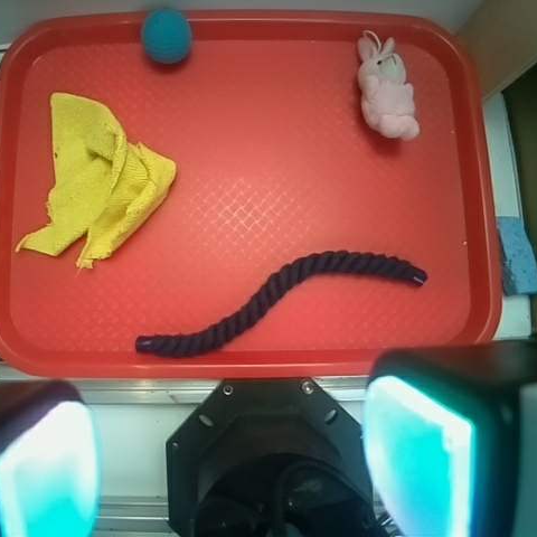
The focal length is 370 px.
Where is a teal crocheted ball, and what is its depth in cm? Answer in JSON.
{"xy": [167, 34], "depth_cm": 27.7}
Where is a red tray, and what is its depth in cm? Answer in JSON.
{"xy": [231, 361], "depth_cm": 27.2}
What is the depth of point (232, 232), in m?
0.29
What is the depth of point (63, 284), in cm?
28.6
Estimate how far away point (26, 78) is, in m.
0.30
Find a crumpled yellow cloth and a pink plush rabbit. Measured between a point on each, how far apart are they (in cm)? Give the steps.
Crumpled yellow cloth: pixel (96, 189), depth ≈ 28.1 cm
Pink plush rabbit: pixel (388, 91), depth ≈ 27.2 cm
Offset in the image plane ≈ 23.5 cm
Depth offset = 28.1 - 27.2 = 0.9 cm
Total distance = √(offset in the image plane² + depth offset²) = √(23.5² + 0.9²) = 23.5 cm
